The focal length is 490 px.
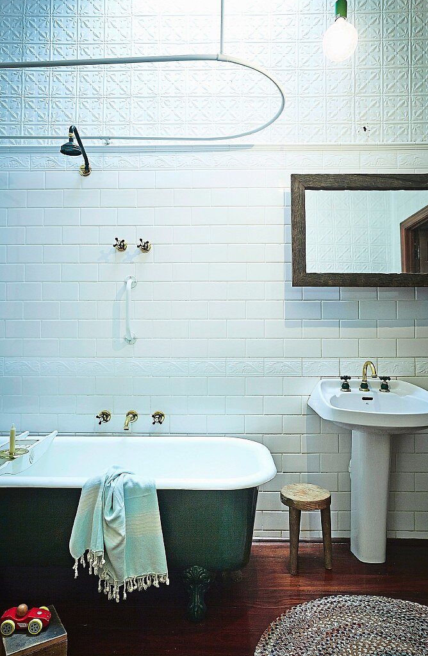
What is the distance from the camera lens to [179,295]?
3.02 metres

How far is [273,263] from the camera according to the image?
119 inches

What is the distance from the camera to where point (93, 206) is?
304 centimetres

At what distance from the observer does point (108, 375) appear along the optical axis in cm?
301

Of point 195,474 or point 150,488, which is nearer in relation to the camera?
point 150,488

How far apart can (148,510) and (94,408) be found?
106 centimetres

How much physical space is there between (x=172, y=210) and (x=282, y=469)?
174 centimetres

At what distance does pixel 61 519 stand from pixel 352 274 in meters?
2.04

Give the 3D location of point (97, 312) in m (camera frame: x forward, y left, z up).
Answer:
(3.02, 0.73, 0.10)

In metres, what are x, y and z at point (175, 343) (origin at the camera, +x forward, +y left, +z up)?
(3.01, 0.24, -0.09)

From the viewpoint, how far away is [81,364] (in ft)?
9.89

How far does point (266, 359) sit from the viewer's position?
9.86 ft

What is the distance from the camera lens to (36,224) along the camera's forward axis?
3.04 meters

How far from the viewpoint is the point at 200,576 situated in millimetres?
2159

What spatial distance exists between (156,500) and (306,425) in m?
1.22

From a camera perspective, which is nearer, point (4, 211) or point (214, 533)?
point (214, 533)

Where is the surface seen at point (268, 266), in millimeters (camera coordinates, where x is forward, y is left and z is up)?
(3015, -338, 380)

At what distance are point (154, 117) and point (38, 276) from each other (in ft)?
4.03

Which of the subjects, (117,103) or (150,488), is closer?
(150,488)

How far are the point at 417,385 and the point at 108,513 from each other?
1990mm

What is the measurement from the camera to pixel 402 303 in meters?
3.00
